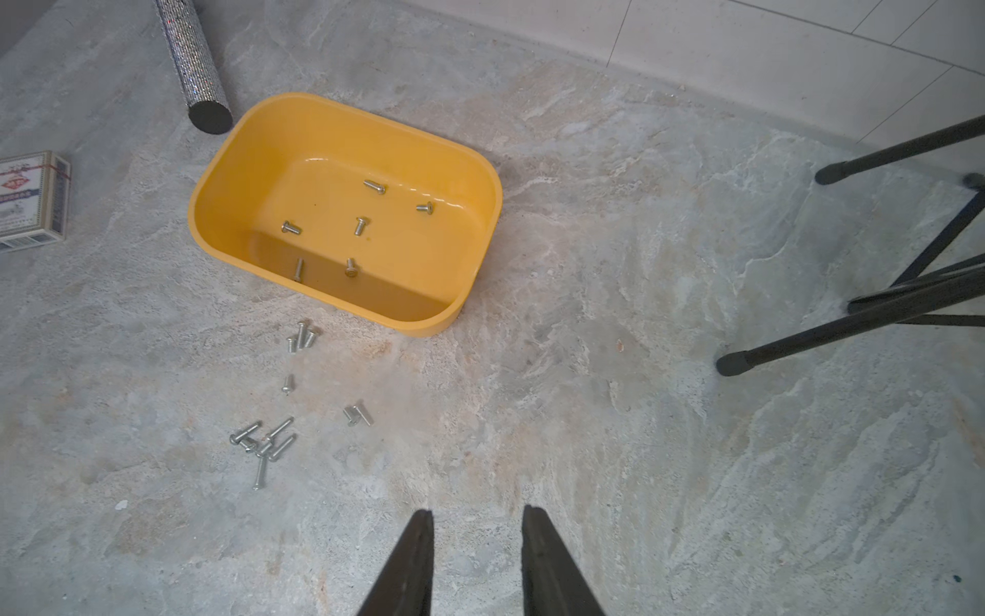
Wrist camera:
Tell me whether the screw near (241, 435) is left or right of the end effector. -> Left
Quick check: fingertips to the screw near (241, 435), along the approach axis, how far? Roughly is fine. -> 16 centimetres
